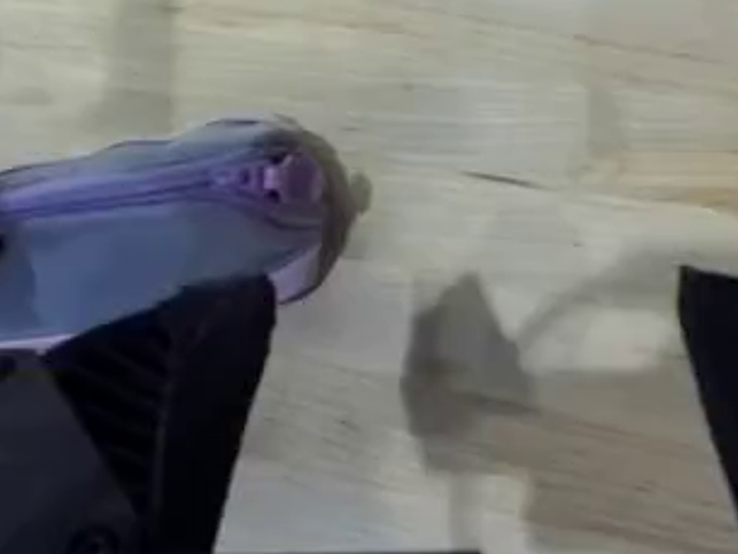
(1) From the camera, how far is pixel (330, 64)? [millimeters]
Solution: 396
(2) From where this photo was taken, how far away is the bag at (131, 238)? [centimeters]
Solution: 33.3
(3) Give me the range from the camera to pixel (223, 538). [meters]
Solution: 0.396
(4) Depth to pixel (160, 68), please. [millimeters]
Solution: 419
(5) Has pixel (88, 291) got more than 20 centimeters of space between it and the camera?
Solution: Yep.
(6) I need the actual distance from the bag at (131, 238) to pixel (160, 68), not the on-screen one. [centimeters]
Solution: 12.0
